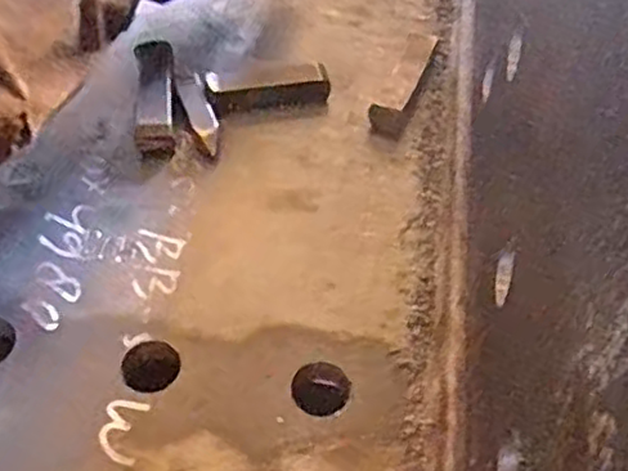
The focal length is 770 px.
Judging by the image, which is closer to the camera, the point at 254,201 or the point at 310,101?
the point at 254,201

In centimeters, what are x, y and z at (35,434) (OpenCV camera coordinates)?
(-11.5, 8.2, 32.0)

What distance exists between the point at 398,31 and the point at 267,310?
0.237 metres

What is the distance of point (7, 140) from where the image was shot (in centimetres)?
31.2

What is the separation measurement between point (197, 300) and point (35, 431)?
8.9cm

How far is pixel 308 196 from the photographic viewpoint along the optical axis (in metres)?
0.406

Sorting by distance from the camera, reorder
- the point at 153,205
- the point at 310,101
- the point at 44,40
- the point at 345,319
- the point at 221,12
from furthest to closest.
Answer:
the point at 221,12 > the point at 310,101 > the point at 153,205 > the point at 345,319 > the point at 44,40

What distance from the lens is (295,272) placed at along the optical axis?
0.375 meters

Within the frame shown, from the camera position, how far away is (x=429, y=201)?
1.344 ft

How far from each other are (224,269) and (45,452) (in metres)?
0.114

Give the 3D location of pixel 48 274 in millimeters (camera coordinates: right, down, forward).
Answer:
(-126, 19, 369)

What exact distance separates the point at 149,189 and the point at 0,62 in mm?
118

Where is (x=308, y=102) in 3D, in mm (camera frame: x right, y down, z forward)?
(-3, -78, 449)

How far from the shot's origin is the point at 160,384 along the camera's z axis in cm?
33.7

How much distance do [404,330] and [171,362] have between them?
0.351ft

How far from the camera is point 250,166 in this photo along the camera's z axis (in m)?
0.414

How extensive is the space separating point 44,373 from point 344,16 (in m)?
0.303

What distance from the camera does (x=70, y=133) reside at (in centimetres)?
42.6

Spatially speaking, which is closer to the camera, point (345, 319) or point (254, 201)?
point (345, 319)

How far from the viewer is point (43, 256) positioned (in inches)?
14.77

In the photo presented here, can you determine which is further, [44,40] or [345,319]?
[345,319]

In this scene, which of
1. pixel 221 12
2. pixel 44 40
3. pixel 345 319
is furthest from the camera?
pixel 221 12

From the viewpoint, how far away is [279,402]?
0.331 meters
